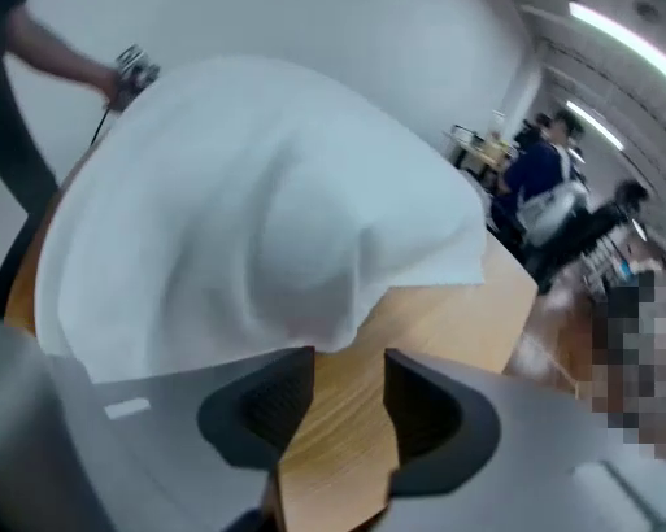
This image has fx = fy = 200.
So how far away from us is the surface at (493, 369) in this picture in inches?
6.9 inches
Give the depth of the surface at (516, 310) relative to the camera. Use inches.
9.2 inches
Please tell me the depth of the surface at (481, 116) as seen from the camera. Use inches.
80.4 inches
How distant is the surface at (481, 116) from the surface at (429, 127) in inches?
52.0 inches
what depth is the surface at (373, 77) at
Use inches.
44.4 inches
